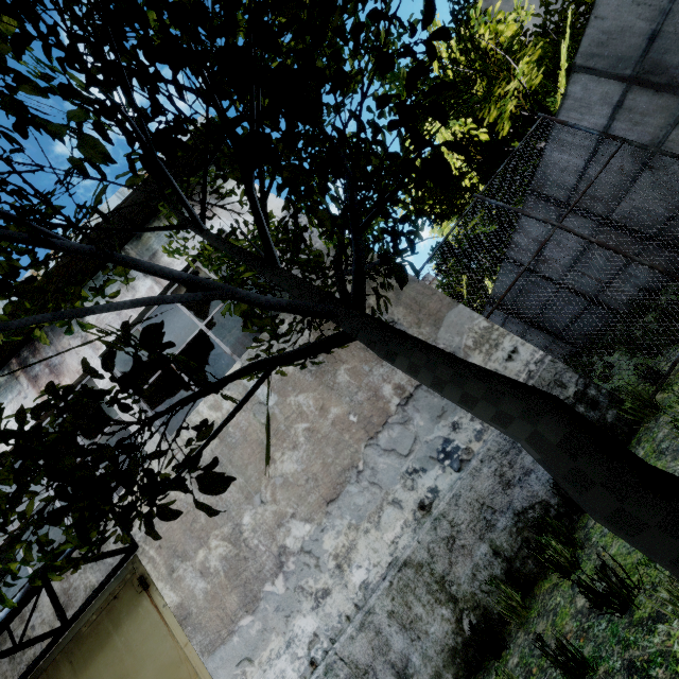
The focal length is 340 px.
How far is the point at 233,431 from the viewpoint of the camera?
5.76 m

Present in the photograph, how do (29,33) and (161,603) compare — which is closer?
(29,33)

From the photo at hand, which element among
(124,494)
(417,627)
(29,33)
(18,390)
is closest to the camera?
(29,33)

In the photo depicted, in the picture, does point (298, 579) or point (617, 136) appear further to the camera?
point (617, 136)

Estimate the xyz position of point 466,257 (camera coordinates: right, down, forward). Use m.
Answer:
(8.01, -5.19, 21.44)

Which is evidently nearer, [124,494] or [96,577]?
[124,494]

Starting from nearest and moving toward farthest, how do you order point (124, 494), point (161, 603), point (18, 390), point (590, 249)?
point (124, 494) → point (161, 603) → point (18, 390) → point (590, 249)

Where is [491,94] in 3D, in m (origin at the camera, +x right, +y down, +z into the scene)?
(3.70, -5.94, 8.24)

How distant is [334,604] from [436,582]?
1.39 m

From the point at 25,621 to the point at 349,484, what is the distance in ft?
18.7

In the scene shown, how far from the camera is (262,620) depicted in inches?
184

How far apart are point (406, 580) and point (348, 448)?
6.03 ft

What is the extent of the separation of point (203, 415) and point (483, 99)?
9.55 m

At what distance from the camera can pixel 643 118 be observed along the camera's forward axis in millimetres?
5785

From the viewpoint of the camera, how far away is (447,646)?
4.13 metres

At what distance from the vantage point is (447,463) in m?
4.84

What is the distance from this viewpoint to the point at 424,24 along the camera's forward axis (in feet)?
7.80

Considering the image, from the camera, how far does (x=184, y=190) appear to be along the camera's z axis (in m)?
5.88

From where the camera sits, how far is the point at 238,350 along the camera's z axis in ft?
33.9

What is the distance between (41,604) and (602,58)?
12.5 m

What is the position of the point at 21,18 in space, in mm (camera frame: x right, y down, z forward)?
(-2066, -2086, 2207)

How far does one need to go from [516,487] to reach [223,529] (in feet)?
14.2

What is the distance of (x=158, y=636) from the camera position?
16.0 feet
